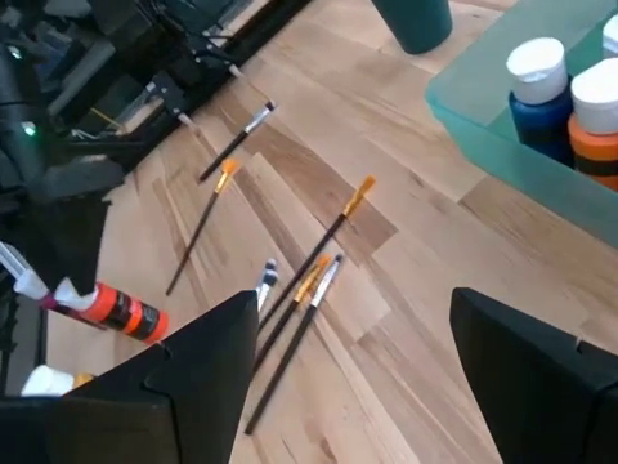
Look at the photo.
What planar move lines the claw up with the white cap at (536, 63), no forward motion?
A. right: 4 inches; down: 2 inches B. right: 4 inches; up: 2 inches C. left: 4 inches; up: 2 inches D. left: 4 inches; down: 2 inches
B
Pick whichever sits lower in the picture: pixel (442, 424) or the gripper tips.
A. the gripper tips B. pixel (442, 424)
B
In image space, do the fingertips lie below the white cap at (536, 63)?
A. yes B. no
A
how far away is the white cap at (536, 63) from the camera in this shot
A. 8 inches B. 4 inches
A
